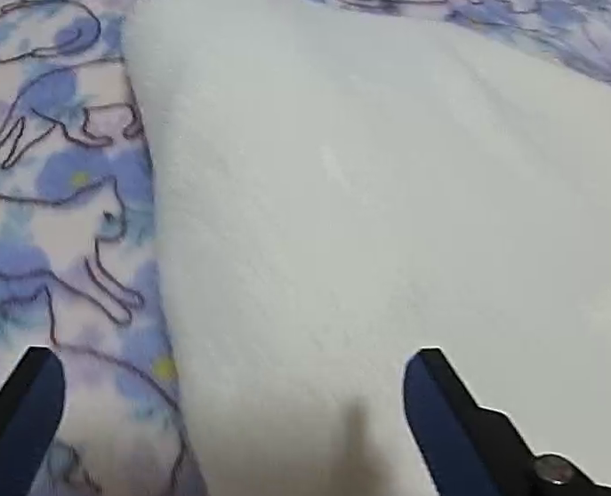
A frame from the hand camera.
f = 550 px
Estimate, in the real 3D scene, the distance from the folded white fluffy garment at (x=390, y=218) to point (x=52, y=472). Use cm. Answer: 17.1
Roughly how far is point (x=312, y=483) from point (x=188, y=80) in the actual scene in cm? Answer: 16.7
How far away from the viewer does the folded white fluffy garment at (x=390, y=218) sit in cm? Answer: 20.6
Which is more close to camera, point (x=312, y=483) or point (x=188, y=80)? Answer: point (x=312, y=483)
Is point (x=550, y=253) located more distant from the camera compared to point (x=39, y=167)? Answer: no
Distance from camera: which is greater, point (x=52, y=472) or point (x=548, y=267)? Answer: point (x=548, y=267)
